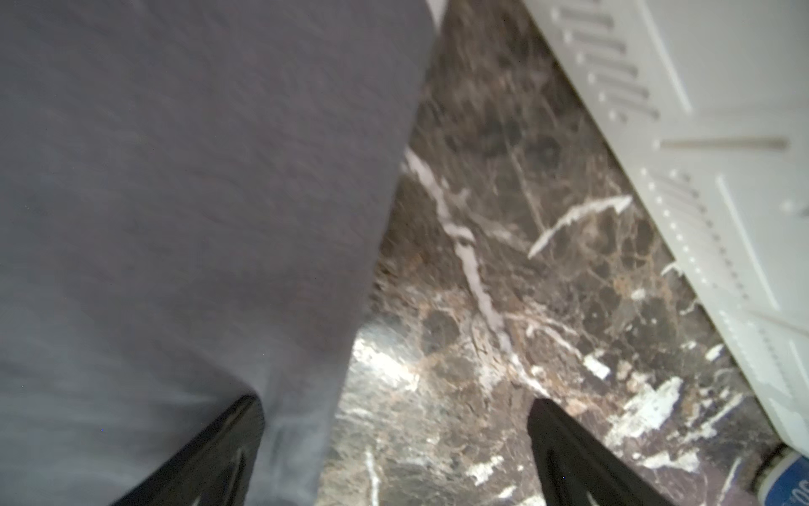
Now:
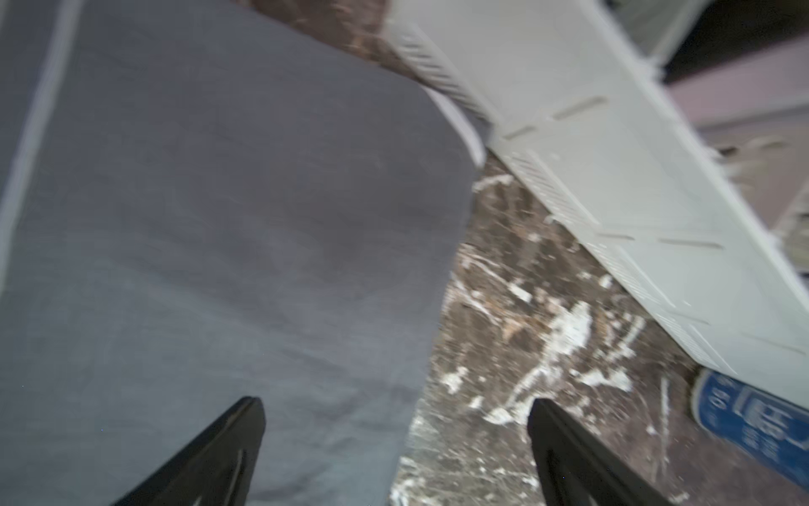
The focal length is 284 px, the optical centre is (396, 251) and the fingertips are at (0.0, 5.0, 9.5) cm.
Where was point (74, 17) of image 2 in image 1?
out of view
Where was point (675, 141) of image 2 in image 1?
out of view
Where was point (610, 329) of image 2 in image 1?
[698, 409]
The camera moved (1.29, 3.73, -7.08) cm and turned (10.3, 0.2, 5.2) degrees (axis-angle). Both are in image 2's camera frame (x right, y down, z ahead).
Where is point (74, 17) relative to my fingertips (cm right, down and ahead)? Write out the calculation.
Same point in image 1: out of view, so can't triangulate
Depth: about 12.0 cm
Right of the camera: about -13.7 cm
Down from the camera: about -9.3 cm
From the fingertips = (right, down, depth) - fingertips = (-13.7, -9.3, 12.0) - (0.0, 5.0, 9.5) = (-13.7, -14.3, 2.5) cm
Between the fingers? no
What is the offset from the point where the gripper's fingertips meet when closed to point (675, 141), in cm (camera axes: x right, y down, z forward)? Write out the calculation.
Same point in image 1: out of view, so can't triangulate
Depth: about 9.6 cm
Right of the camera: about 9.5 cm
Down from the camera: about -3.5 cm
From the fingertips = (right, down, depth) - fingertips = (9.5, -3.5, 9.6) - (0.0, 5.0, 9.5) = (9.5, -8.5, 0.1) cm
Between the fingers? no
